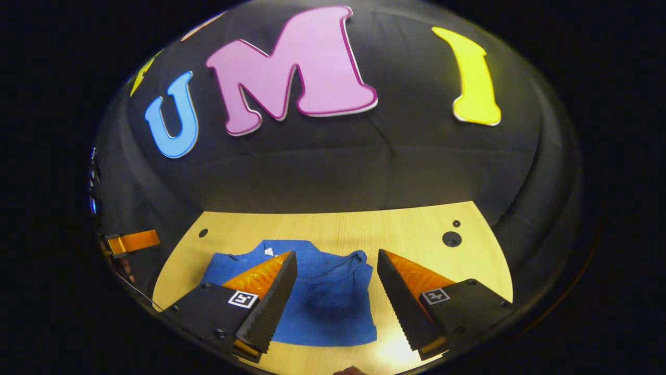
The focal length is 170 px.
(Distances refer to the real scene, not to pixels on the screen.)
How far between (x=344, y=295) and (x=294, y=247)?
0.191 metres

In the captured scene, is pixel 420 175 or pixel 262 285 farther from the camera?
pixel 420 175

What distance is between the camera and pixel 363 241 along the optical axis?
1.280 feet

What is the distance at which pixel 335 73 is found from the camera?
0.745ft

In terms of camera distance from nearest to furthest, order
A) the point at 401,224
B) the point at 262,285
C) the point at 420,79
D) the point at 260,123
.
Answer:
1. the point at 262,285
2. the point at 420,79
3. the point at 260,123
4. the point at 401,224

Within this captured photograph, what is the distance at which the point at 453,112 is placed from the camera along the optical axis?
0.241 m

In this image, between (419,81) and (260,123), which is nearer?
(419,81)

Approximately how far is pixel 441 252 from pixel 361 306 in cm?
22.3

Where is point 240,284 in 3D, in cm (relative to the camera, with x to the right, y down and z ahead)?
(-6.1, 6.8, 8.0)

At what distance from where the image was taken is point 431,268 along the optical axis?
27.8 cm

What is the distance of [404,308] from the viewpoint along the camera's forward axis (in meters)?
0.073

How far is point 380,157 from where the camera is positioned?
0.350 m

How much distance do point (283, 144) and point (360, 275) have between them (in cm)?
35.8

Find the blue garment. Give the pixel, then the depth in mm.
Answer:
(323, 296), 265 mm

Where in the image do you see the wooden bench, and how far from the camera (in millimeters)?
(416, 223), 402 millimeters

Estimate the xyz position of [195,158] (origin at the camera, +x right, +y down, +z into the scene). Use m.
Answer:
(-0.466, -0.128, 0.405)

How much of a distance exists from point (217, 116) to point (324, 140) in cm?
28.8

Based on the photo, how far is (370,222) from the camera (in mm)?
445

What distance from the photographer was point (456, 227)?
351 millimetres
